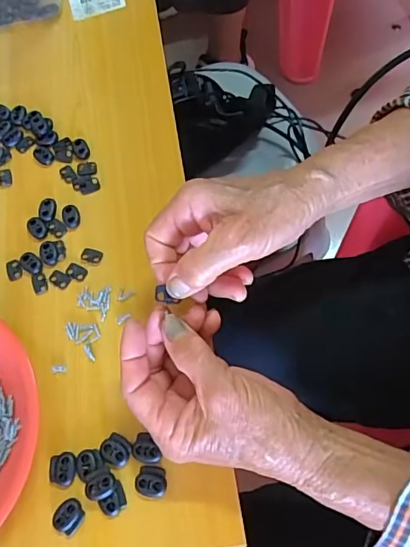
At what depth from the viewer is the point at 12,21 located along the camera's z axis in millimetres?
505

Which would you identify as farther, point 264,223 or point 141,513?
point 141,513

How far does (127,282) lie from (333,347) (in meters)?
0.182

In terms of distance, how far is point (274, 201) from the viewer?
308mm

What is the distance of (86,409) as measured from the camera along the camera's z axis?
1.192 feet

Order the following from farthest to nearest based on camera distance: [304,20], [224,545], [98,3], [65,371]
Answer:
[304,20]
[98,3]
[65,371]
[224,545]

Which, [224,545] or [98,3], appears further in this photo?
[98,3]

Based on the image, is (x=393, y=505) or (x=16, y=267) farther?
(x=16, y=267)

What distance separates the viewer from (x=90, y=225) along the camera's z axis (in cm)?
41.7

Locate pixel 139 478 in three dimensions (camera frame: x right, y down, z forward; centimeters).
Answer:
(-4.5, 14.2, 34.2)

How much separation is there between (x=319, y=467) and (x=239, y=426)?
0.184 ft

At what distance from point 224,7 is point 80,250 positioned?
2.018 ft

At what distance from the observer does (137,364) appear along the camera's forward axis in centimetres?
31.7

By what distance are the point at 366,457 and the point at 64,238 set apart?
284 mm

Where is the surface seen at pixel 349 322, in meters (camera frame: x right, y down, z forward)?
(0.122, 0.041, 0.420)

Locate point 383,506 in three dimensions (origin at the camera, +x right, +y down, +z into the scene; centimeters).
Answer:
(10.6, 13.8, 30.0)

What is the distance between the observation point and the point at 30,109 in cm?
46.3

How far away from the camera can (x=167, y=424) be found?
305mm

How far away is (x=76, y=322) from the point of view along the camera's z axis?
388 mm

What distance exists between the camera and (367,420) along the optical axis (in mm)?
479

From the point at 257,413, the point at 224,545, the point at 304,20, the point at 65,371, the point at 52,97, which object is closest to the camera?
the point at 257,413

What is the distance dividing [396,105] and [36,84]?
0.338 meters

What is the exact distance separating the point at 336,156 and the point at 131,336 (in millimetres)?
183
